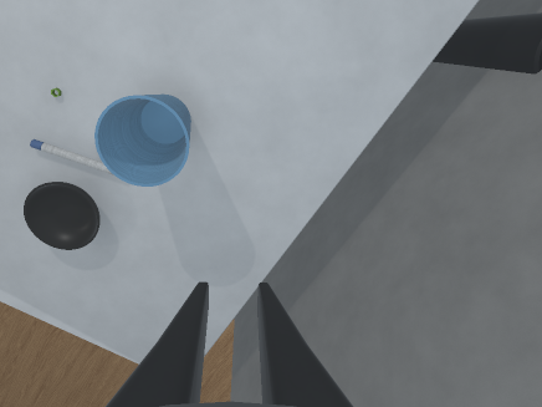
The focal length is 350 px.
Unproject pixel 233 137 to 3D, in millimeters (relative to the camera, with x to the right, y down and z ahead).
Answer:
(-48, -83, 432)

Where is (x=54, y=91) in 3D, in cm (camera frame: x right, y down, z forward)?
(-26.0, -13.4, 39.1)

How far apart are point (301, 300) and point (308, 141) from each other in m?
0.292

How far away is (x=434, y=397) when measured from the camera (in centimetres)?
33.7

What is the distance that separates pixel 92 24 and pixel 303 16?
23.7 centimetres

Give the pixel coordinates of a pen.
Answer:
[68, 156]

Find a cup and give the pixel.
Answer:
[144, 138]

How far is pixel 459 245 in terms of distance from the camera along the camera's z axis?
0.388m

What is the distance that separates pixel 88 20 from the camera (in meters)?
0.362

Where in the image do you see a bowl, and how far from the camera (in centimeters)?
[62,215], 46.0 centimeters

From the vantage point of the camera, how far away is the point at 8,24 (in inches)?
14.07

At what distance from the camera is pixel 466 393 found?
12.39 inches

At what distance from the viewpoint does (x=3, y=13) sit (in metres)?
0.352

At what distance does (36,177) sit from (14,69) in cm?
13.7

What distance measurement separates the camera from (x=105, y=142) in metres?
0.335

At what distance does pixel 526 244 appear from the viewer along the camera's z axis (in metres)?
0.328
